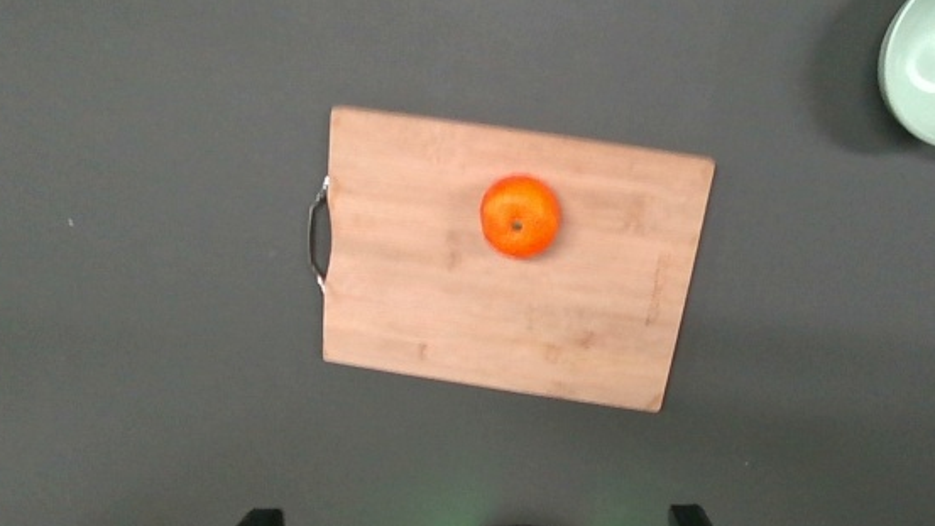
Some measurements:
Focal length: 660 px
Which object is physically narrower, the orange at (521, 208) or the cutting board at (577, 320)?
=> orange
Where is the orange at (521, 208) vertically in the frame compared to the cutting board at (577, 320), up or down?
=> up
